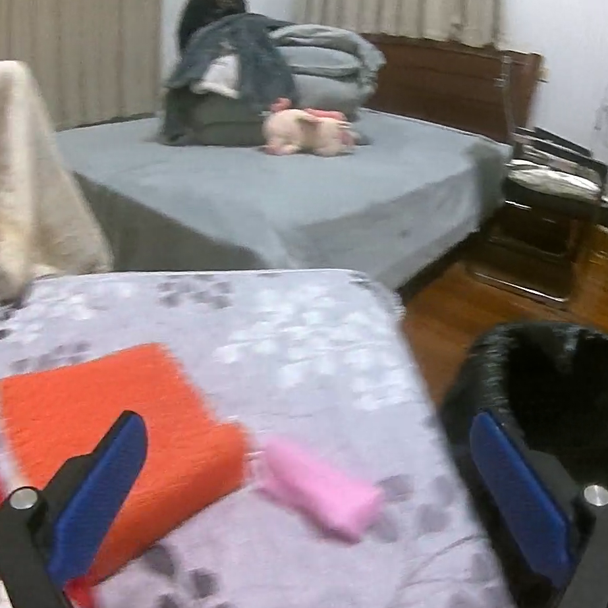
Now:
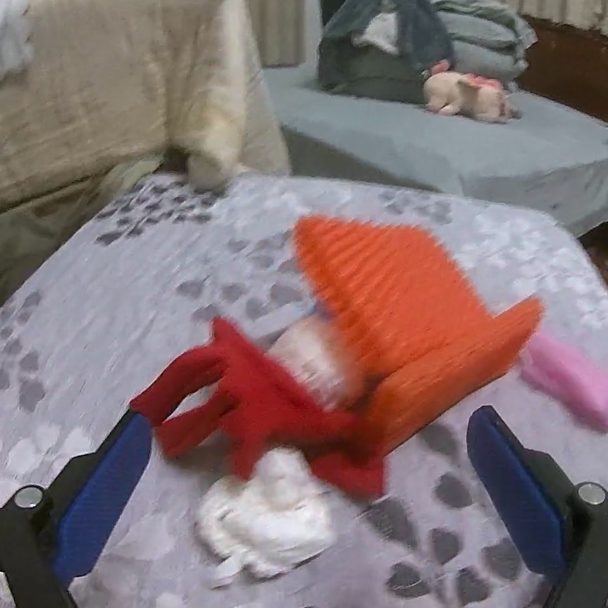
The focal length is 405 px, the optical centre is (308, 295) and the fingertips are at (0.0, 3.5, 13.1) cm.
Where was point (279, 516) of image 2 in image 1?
out of view
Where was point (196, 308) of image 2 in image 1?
out of view
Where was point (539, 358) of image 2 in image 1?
[275, 468]
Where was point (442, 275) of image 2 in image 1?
[155, 401]
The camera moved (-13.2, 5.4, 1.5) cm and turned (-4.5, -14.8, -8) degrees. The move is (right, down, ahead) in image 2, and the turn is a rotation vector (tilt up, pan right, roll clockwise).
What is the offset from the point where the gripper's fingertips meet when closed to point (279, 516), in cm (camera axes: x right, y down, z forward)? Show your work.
Same point in image 1: out of view, so can't triangulate
Estimated depth ≈ 15.0 cm
Right of the camera ≈ -1.2 cm
Down from the camera ≈ 9.2 cm
From the fingertips = (right, down, depth) − fingertips = (-1.2, 9.2, 15.0) − (0.0, 3.5, 13.1) = (-1.2, 5.7, 1.9) cm
Between the fingers? no
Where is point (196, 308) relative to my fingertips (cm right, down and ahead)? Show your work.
Same point in image 1: out of view, so can't triangulate
Estimated depth ≈ 30.1 cm
Right of the camera ≈ -8.6 cm
Down from the camera ≈ 1.0 cm
From the fingertips = (right, down, depth) − fingertips = (-8.6, 1.0, 30.1) − (0.0, 3.5, 13.1) = (-8.6, -2.5, 17.0) cm
Between the fingers? no
